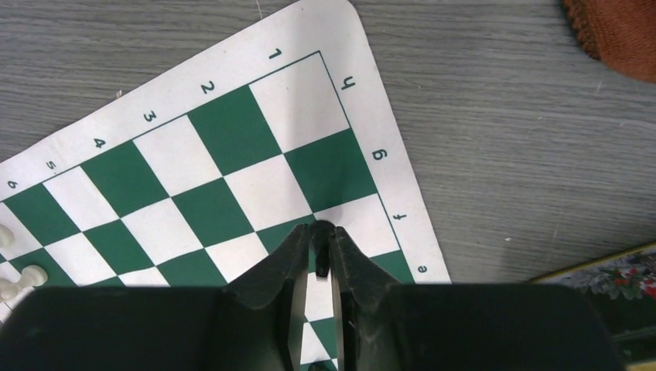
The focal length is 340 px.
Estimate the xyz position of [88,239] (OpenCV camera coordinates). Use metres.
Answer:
(-0.152, 0.032, 0.213)

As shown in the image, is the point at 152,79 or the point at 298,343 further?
the point at 152,79

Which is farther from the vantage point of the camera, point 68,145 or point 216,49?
point 68,145

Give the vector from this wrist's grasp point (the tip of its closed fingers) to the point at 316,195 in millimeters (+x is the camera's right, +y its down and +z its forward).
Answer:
(-1, -15, 29)

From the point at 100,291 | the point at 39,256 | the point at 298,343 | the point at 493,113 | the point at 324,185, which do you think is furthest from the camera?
the point at 39,256

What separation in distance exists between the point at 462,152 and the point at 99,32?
0.182m

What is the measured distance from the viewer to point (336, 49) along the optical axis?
14.7 centimetres

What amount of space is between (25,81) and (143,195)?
3.19 inches

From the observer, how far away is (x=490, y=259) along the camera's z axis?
18.2cm

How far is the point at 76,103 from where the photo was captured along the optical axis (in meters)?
0.175

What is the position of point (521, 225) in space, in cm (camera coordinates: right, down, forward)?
(10.1, 1.8, 17.1)

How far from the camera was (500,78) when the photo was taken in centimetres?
14.3

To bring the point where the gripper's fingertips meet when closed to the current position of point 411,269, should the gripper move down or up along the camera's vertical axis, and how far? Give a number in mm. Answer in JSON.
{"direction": "down", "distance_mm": 27}

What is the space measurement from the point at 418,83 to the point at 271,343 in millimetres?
128

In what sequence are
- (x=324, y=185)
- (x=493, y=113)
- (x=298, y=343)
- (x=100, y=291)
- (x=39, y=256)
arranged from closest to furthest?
(x=100, y=291), (x=298, y=343), (x=493, y=113), (x=324, y=185), (x=39, y=256)

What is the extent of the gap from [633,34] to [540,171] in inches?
2.42

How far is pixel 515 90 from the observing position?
0.472 ft

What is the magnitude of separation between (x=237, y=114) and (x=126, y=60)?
5.9 centimetres

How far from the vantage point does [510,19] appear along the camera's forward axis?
133 millimetres

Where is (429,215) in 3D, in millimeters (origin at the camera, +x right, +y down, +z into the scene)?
(56, 13, 176)

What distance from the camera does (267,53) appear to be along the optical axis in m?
0.151

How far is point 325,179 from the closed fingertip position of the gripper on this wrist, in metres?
0.034

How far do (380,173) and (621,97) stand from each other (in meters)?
0.106

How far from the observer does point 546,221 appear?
16.8cm

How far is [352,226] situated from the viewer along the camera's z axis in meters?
0.184

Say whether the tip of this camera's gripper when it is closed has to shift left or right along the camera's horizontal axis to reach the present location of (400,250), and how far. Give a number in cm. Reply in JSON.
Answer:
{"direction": "right", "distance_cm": 4.6}

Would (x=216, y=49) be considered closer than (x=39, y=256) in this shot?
Yes
